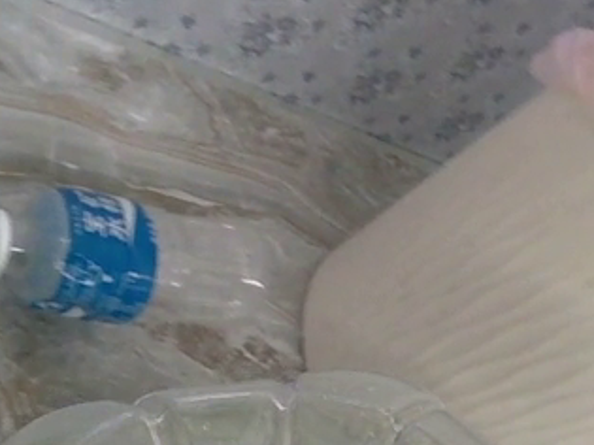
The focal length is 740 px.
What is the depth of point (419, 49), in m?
0.591
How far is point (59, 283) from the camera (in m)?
0.332
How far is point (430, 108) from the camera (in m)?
0.661
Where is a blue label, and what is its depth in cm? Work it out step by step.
Position in the image: (108, 281)
Edge pixels: (88, 319), (116, 197)
Apparent size = sqrt((116 - 88)^2 + (319 - 197)^2) = 125 px
Actual size: about 6.0 cm
Depth = focal length * actual size / apparent size = 740 * 6.0 / 125 = 35.5 cm
